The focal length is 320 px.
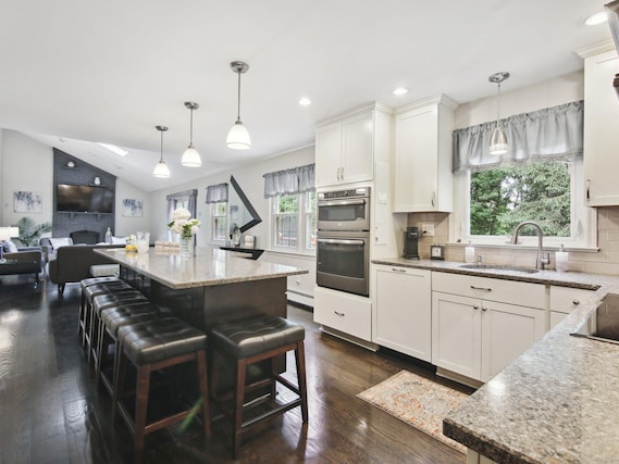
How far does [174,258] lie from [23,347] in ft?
5.84

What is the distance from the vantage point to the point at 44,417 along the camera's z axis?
1941mm

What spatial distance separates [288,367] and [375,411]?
2.85 feet

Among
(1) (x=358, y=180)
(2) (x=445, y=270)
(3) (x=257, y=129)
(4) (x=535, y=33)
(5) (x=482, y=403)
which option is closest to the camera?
(5) (x=482, y=403)

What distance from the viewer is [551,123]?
7.96 feet

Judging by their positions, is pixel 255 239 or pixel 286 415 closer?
pixel 286 415

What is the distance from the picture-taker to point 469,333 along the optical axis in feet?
7.63

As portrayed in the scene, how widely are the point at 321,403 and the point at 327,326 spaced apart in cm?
128

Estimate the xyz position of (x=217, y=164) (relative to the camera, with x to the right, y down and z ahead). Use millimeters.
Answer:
(-1878, -1374, 6544)

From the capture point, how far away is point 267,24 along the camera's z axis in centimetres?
189

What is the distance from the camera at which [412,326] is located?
2.68 meters

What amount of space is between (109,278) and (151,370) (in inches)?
82.8

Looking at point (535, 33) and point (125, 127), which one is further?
point (125, 127)

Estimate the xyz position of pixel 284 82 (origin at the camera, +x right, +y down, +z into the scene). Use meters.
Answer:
(-0.20, -1.22, 2.60)

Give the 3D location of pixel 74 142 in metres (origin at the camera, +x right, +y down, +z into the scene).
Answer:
(-6.11, -2.32, 8.41)

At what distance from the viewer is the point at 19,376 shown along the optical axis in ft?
8.06

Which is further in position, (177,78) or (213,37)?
(177,78)

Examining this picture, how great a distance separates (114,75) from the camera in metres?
2.54

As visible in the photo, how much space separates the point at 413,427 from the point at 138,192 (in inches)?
442

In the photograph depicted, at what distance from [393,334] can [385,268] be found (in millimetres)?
576

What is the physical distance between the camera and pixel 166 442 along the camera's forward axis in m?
1.74

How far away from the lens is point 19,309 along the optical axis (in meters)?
4.39

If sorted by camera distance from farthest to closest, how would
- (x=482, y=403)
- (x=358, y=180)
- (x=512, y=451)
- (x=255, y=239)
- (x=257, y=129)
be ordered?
(x=255, y=239), (x=257, y=129), (x=358, y=180), (x=482, y=403), (x=512, y=451)
